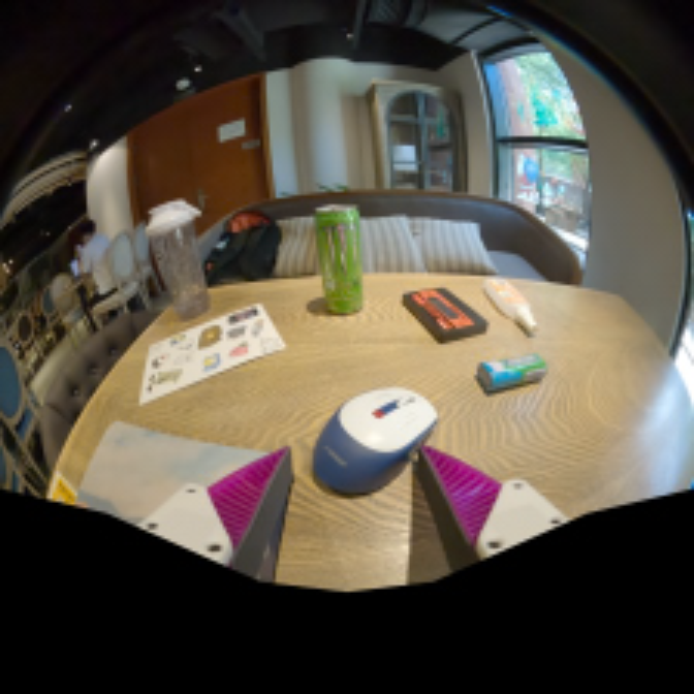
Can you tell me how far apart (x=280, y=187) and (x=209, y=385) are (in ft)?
8.991

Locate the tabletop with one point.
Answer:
(590, 419)

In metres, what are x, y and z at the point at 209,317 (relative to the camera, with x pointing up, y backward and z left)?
(0.050, -0.431, 0.243)

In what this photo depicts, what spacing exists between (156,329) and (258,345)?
0.860 feet

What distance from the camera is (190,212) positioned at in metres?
0.355

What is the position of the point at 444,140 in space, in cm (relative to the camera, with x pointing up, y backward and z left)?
(198.8, -191.7, -94.0)

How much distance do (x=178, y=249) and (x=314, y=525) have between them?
0.432 meters

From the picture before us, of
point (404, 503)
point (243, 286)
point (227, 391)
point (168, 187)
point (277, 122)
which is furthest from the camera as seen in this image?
point (168, 187)

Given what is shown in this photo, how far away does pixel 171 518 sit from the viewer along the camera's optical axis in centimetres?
6.7

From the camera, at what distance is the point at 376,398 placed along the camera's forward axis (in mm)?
212

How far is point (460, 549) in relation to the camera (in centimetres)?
6.7

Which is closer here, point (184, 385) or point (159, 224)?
point (184, 385)

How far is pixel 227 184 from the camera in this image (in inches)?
92.91

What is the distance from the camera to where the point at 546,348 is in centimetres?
29.5

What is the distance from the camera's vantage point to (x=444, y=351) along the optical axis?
0.310 metres

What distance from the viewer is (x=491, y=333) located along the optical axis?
33.3 centimetres

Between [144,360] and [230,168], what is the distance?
2.891 metres

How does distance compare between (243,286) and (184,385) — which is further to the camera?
(243,286)
